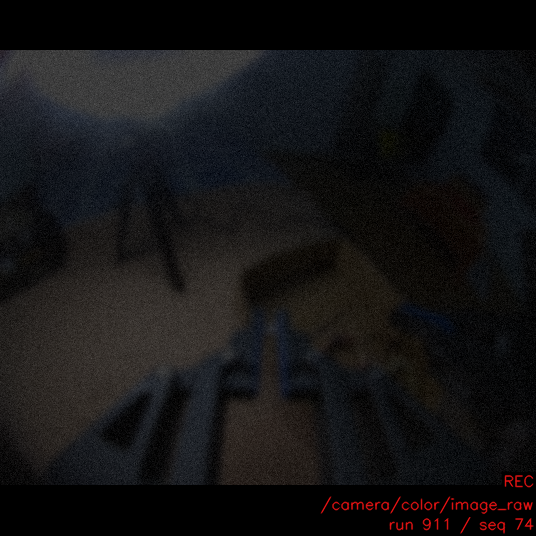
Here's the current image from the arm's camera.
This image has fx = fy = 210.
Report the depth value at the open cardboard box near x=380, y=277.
24.4 cm

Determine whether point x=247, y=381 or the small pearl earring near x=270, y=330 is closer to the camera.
point x=247, y=381

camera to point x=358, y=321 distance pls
26.1 cm

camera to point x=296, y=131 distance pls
148.5 cm

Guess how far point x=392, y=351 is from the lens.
23.3 cm

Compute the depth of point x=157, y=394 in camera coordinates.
5.3 cm

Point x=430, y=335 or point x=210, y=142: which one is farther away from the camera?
point x=210, y=142

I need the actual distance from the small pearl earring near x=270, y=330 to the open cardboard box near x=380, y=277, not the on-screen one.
19.6 cm

